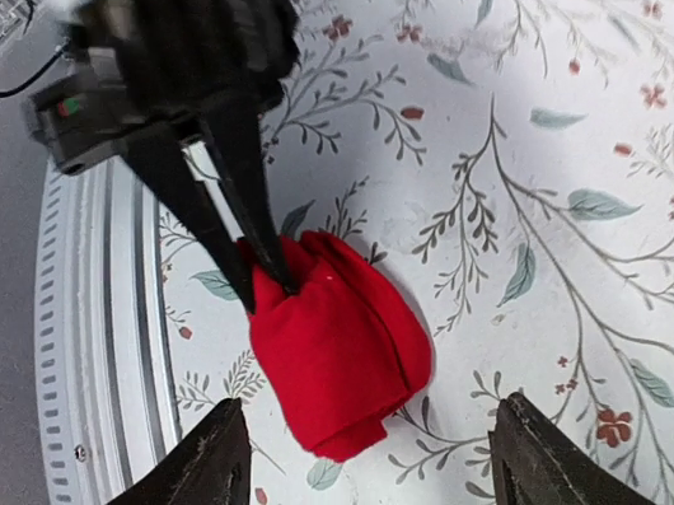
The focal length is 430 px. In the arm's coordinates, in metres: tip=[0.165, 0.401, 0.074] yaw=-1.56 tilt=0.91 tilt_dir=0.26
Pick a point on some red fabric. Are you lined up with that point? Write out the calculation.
Red fabric: at (342, 349)
Going straight down, the gripper lands at: (425, 403)
Gap right in the picture ~ -0.021 m
Gap up in the picture ~ 0.020 m
Picture right, in the arm's axes = (cos(yaw), sin(yaw)) = (cos(-1.56), sin(-1.56)) = (0.011, -1.000)
Picture up, in the arm's axes = (-sin(yaw), cos(yaw)) = (1.000, 0.011)
Move = gap right * picture right + gap up * picture up = -0.021 * (0.011, -1.000) + 0.020 * (1.000, 0.011) = (0.020, 0.021) m
Target = tip + move = (0.165, 0.401) + (0.020, 0.021) = (0.185, 0.422) m
Distance to move = sqrt(0.020**2 + 0.021**2) = 0.029 m
Lined up (within 0.02 m)? 0.029 >= 0.02, so no
